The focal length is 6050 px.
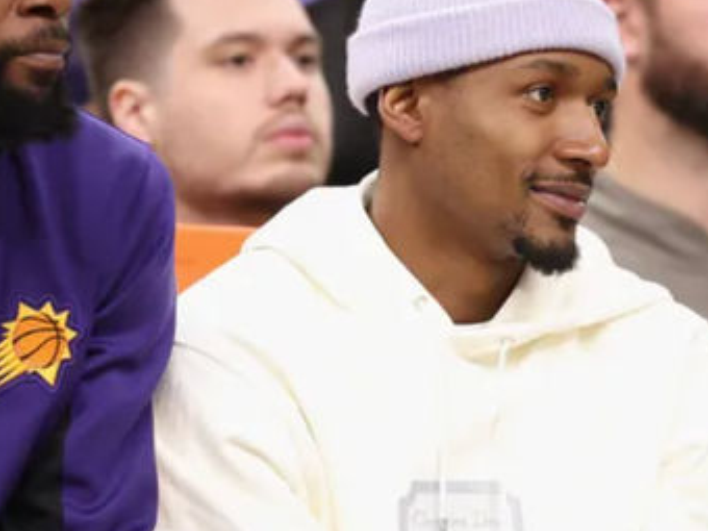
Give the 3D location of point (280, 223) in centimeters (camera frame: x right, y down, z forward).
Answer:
(-10, -6, 854)

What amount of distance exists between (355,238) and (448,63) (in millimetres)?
275

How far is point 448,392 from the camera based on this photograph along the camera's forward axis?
8130 mm

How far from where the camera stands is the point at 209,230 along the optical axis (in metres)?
10.2

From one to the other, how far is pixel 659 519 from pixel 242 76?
307 cm

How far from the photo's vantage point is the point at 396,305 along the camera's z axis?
827 cm

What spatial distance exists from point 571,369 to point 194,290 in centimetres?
57

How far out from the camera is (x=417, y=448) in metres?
8.04

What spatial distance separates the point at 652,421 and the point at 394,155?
60 cm

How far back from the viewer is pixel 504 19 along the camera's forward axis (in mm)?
8354

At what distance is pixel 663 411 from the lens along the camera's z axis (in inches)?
327

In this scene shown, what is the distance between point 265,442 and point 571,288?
728mm

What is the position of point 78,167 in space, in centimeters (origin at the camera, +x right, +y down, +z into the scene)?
(-36, -13, 794)

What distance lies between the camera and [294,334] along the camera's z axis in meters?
8.17

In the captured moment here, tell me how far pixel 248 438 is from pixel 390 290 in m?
0.46

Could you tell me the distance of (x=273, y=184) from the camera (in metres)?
10.9

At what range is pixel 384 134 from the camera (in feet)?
28.4

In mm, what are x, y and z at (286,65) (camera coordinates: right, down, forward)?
(-123, -364, 11035)
